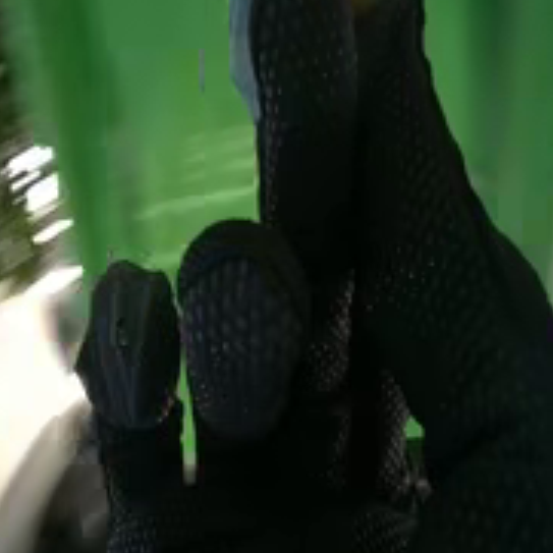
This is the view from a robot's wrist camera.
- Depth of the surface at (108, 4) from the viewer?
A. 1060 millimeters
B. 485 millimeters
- A. 1060 millimeters
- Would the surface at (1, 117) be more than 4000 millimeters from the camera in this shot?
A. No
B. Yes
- A. No
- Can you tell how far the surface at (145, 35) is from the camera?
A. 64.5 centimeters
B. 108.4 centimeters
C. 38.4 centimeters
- B. 108.4 centimeters
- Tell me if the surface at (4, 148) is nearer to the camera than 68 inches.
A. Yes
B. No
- B. No
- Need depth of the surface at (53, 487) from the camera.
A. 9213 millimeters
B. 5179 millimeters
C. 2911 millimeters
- C. 2911 millimeters
